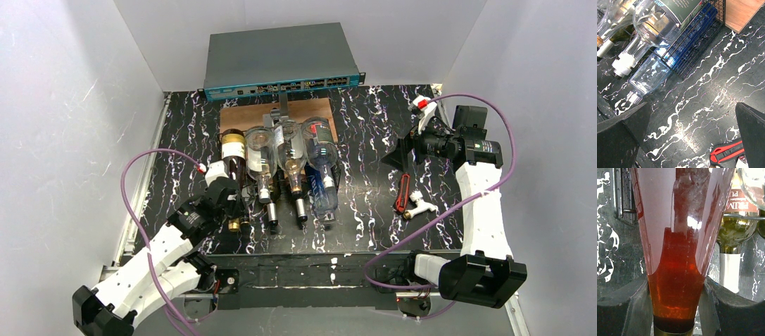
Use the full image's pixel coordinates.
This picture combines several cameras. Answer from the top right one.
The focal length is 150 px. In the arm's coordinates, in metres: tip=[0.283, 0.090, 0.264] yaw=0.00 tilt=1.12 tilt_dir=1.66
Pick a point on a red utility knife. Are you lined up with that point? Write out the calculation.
Red utility knife: pixel (726, 152)
Spot straight below the gripper: (708, 115)
Offset right in the image ≈ 0.041 m
Offset up in the image ≈ -0.086 m
Image right, in the arm's axes = (cos(yaw), sin(yaw)) = (cos(0.00), sin(0.00)) = (1.000, 0.000)
Image up, in the arm's axes = (-sin(yaw), cos(yaw)) = (0.000, 1.000)
Move = offset right × image right + offset up × image up = 0.041 × (1.000, 0.000) + (-0.086) × (0.000, 1.000) = (0.041, -0.086) m
Target = tip + move = (0.283, 0.090) + (0.041, -0.086) = (0.324, 0.004) m
Distance to move = √(0.041² + (-0.086)²) = 0.095 m
Lined up (within 0.02 m)? 0.095 ≥ 0.02, so no
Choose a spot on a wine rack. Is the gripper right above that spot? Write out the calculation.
Wine rack: pixel (693, 56)
Spot straight below the gripper: (708, 115)
Offset right in the image ≈ -0.038 m
Offset up in the image ≈ 0.164 m
Image right, in the arm's axes = (cos(yaw), sin(yaw)) = (cos(0.00), sin(0.00)) = (1.000, 0.000)
Image up, in the arm's axes = (-sin(yaw), cos(yaw)) = (0.000, 1.000)
Move = offset right × image right + offset up × image up = -0.038 × (1.000, 0.000) + 0.164 × (0.000, 1.000) = (-0.038, 0.164) m
Target = tip + move = (0.283, 0.090) + (-0.038, 0.164) = (0.245, 0.254) m
Distance to move = √((-0.038)² + 0.164²) = 0.168 m
Lined up (within 0.02 m)? 0.168 ≥ 0.02, so no
